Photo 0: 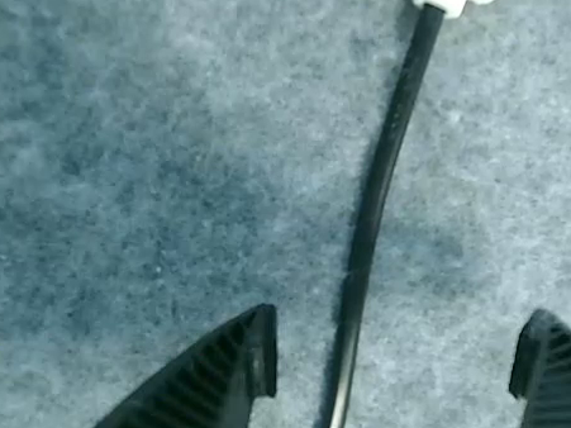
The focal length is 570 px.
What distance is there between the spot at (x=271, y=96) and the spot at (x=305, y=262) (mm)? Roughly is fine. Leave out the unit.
39

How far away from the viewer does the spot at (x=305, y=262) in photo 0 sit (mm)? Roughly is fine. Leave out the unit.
133

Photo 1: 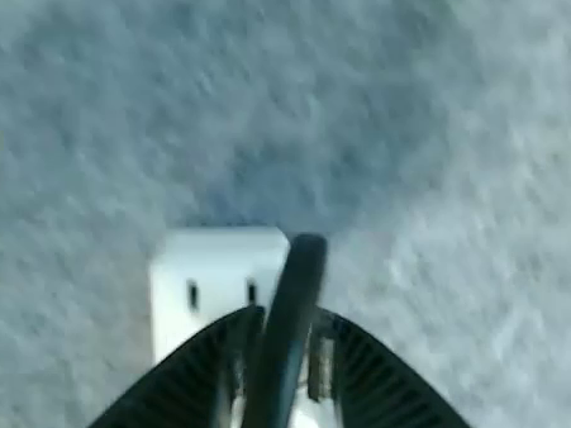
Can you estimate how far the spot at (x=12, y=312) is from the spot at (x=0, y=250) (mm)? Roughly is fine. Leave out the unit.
19

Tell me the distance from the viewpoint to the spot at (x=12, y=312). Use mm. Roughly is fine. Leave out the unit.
173

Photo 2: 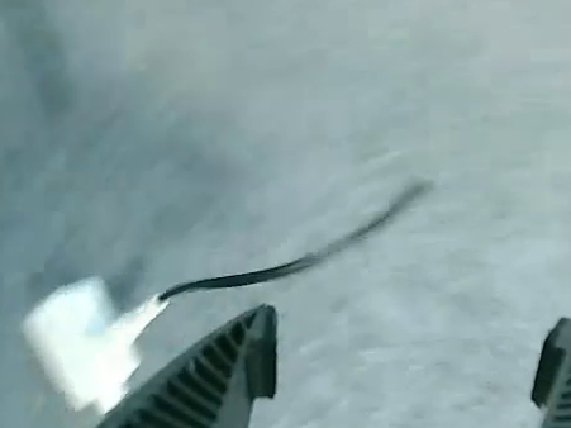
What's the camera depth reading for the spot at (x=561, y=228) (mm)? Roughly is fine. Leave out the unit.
328

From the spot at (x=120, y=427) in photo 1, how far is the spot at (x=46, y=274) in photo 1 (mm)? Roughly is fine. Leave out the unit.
91

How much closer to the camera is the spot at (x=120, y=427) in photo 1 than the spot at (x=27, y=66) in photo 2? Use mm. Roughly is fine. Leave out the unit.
226

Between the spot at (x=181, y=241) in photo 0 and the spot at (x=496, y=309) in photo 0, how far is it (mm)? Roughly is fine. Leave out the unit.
76

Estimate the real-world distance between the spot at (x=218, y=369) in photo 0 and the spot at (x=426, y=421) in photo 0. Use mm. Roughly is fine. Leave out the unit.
59

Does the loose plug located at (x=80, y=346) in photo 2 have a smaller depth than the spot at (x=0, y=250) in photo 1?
no

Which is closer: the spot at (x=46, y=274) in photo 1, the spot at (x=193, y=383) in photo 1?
spot at (x=193, y=383) in photo 1

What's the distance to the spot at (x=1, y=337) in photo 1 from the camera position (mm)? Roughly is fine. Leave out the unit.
176

